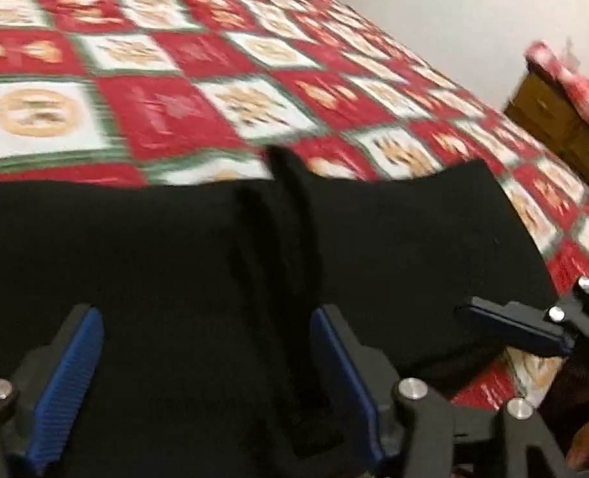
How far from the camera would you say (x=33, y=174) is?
0.152 metres

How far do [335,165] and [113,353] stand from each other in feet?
0.675

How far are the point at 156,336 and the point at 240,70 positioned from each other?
28.0 cm

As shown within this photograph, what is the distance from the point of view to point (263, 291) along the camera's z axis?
0.524 feet

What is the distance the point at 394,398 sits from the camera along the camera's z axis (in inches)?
3.20

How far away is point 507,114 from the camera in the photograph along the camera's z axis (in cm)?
155.5

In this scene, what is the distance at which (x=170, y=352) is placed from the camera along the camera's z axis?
0.418 feet

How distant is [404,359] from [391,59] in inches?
23.18

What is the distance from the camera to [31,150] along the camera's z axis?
159 mm

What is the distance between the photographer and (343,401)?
0.091m

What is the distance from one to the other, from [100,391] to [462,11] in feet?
8.604

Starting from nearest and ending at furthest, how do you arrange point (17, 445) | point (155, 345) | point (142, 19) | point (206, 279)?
point (17, 445)
point (155, 345)
point (206, 279)
point (142, 19)

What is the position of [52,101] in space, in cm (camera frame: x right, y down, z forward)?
(-14.0, -8.2, 19.1)

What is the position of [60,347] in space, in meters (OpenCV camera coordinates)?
(-0.055, 0.028, 0.081)

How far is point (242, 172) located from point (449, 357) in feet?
0.517

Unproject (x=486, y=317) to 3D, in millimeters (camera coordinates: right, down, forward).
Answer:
(83, 33, 151)

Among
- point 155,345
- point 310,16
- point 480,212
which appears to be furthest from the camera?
point 310,16

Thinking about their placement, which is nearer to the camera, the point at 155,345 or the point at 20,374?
the point at 20,374

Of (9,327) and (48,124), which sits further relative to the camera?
(48,124)

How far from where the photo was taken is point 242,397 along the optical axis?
134mm

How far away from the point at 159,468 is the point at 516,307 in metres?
0.151

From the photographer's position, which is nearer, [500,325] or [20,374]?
[20,374]

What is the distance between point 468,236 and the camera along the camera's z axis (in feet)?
0.787
